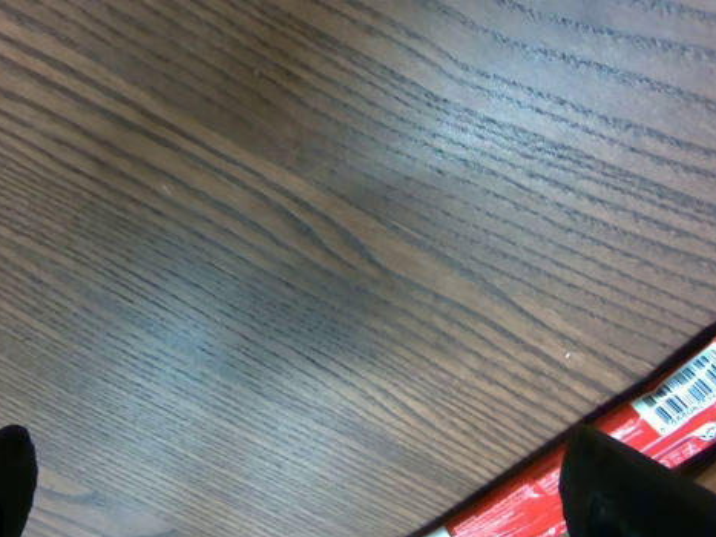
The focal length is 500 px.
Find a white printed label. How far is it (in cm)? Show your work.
Location: (706, 378)
Edges: (676, 371), (702, 407)
Apparent span = √((702 − 676)² + (407 − 371)²) = 44 px
Real span ≈ 1.4 cm
Depth = focal length × real span / apparent span = 500 × 1.4 / 44 = 15.9 cm
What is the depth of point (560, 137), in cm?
14.8
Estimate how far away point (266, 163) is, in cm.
15.8
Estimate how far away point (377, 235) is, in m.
0.16
